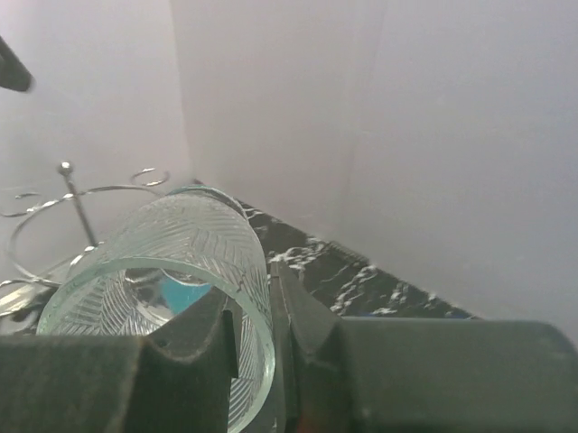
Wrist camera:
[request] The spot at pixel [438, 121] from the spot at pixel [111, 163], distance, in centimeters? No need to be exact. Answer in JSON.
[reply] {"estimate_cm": 58}
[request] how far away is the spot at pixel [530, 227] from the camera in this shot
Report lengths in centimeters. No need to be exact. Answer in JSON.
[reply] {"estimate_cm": 51}
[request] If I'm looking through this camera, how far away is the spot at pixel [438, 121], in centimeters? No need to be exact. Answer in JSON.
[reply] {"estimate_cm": 51}
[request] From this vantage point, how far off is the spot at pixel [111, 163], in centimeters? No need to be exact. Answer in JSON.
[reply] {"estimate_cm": 73}
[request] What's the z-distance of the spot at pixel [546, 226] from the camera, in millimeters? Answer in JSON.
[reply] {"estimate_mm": 495}
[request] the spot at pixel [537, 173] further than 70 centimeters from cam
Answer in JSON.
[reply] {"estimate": false}
